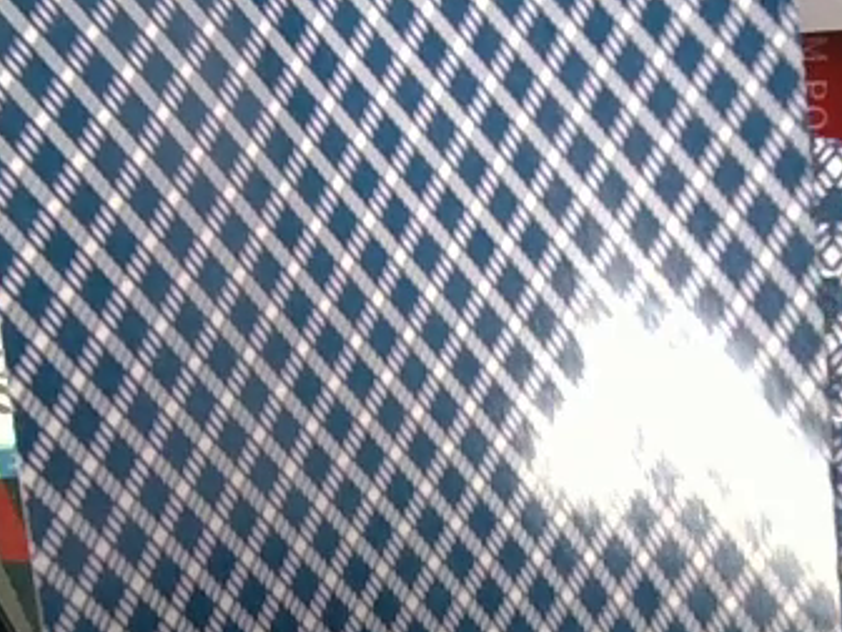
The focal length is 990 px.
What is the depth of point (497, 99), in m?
0.070
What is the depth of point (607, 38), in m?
0.069
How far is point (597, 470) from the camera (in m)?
0.070
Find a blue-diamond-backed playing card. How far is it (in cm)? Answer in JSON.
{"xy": [409, 262], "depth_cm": 7.1}
